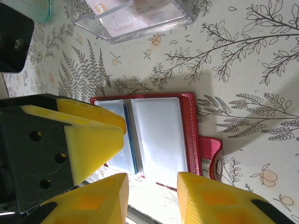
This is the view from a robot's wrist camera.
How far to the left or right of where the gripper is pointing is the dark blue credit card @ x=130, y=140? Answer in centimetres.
2.4 left
